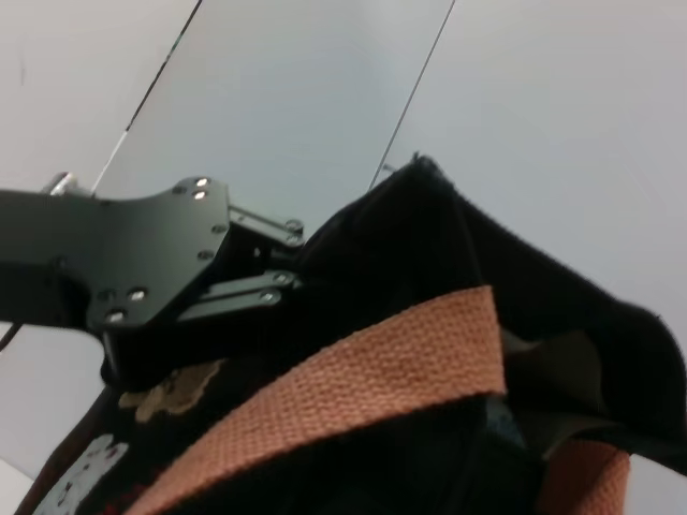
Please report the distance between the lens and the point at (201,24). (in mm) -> About 862mm.
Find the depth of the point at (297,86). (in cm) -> The point at (297,86) sits about 75.7cm away.
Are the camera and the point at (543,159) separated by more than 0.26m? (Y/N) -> Y
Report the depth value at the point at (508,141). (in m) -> Depth: 0.616m.
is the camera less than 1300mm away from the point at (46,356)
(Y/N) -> Y
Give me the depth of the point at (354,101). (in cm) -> About 71.3cm.
